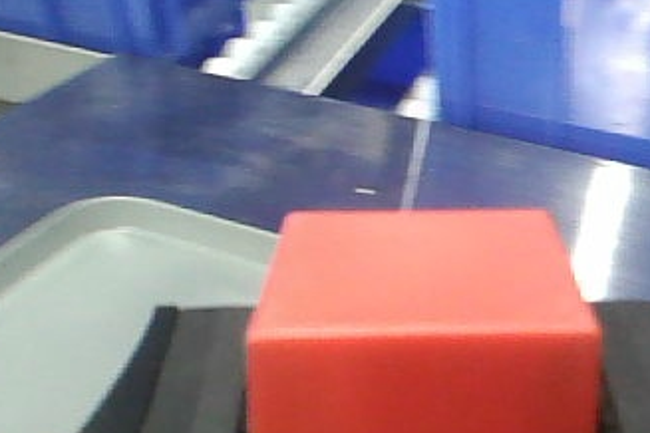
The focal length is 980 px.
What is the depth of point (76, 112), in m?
0.657
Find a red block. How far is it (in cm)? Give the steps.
Pixel: (426, 344)
Edge pixels: (249, 412), (597, 412)
Span in pixels = 597 - 249 = 348 px
Real span ≈ 3.3 cm
Depth = focal length · real span / span in pixels = 980 · 3.3 / 348 = 9.3 cm
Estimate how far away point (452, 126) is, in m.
0.650
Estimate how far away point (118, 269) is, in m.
0.499
